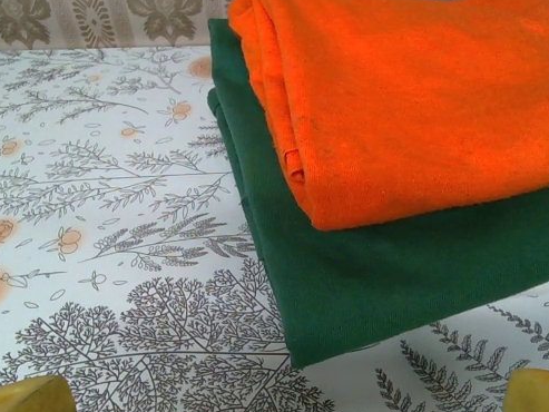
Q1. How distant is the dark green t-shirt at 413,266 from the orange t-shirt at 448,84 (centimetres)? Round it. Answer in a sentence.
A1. The direct distance between the orange t-shirt at 448,84 and the dark green t-shirt at 413,266 works out to 8 cm.

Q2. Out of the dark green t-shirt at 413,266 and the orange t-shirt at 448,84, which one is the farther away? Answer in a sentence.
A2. From the camera's viewpoint, the farther of the dark green t-shirt at 413,266 and the orange t-shirt at 448,84 is the orange t-shirt.

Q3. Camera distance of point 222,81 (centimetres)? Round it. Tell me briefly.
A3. The camera is separated from point 222,81 by 24 cm.

